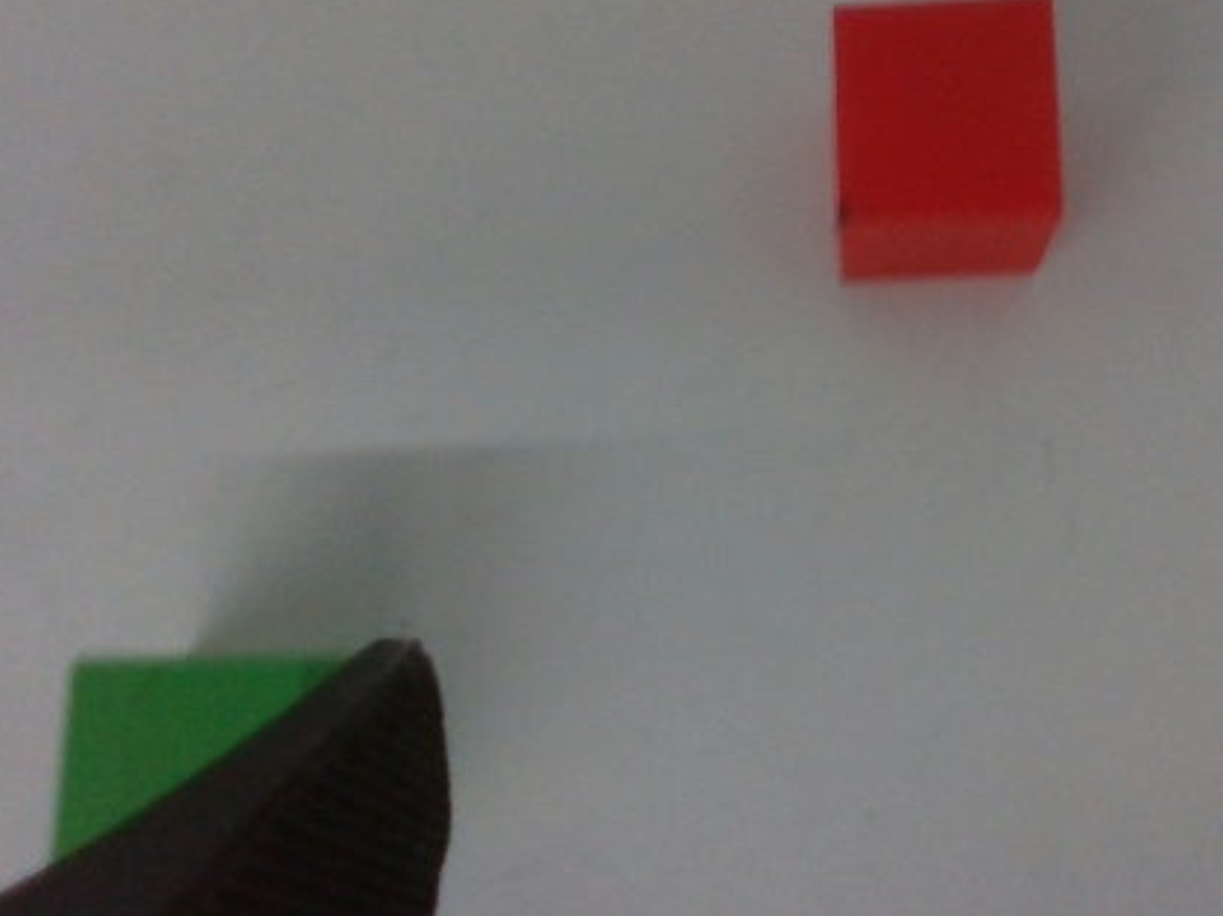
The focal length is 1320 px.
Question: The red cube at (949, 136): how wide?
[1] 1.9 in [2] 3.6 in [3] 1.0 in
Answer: 1

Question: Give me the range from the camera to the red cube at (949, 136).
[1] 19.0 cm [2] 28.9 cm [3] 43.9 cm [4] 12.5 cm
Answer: 2

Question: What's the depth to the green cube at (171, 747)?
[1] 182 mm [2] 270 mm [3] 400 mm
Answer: 2

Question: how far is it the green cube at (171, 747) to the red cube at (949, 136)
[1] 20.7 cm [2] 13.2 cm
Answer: 1

